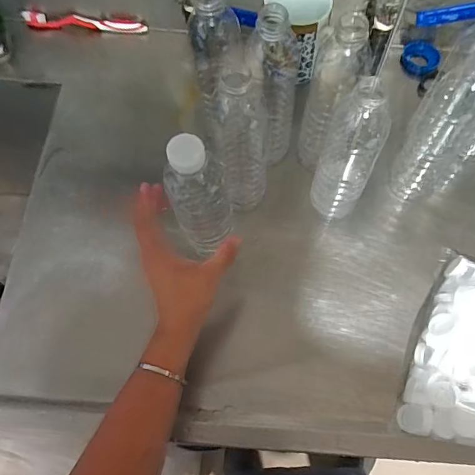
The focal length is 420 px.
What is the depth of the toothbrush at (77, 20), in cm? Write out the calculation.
Edge pixels: (21, 18), (148, 26)
Physical size across the view ≈ 19.6 cm
Size in the image = sqrt((148 - 21)^2 + (26 - 18)^2) = 127 px
Distance from the camera = focal length * physical size / size in the image = 420 * 19.6 / 127 = 64.8 cm
